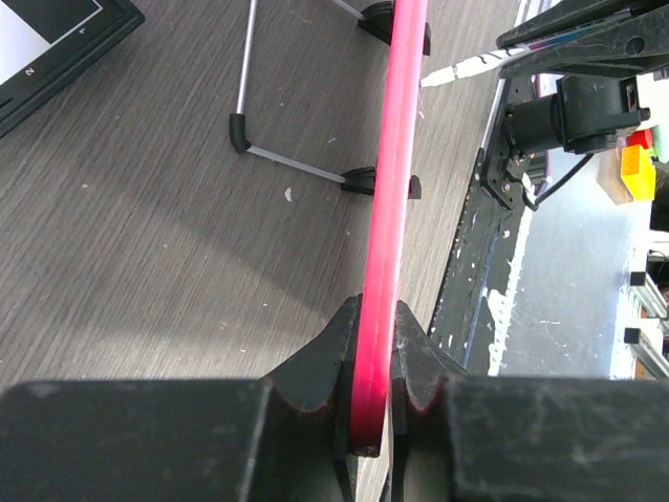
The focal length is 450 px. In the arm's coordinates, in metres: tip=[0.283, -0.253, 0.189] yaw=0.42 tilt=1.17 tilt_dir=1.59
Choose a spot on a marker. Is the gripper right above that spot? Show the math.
Marker: pixel (495, 59)
Spot straight below the gripper: (181, 310)
Offset right in the image: about 0.117 m
Offset up in the image: about 0.146 m
Image right, in the arm's axes = (cos(yaw), sin(yaw)) = (cos(0.42), sin(0.42)) = (0.913, 0.408)
Image up, in the arm's axes = (-sin(yaw), cos(yaw)) = (-0.408, 0.913)
Move = offset right * image right + offset up * image up = 0.117 * (0.913, 0.408) + 0.146 * (-0.408, 0.913) = (0.047, 0.181) m
Goal = tip + move = (0.283, -0.253) + (0.047, 0.181) = (0.330, -0.072) m
Length of the move = sqrt(0.047^2 + 0.181^2) = 0.187 m
Lined up (within 0.02 m)? 0.187 >= 0.02, so no
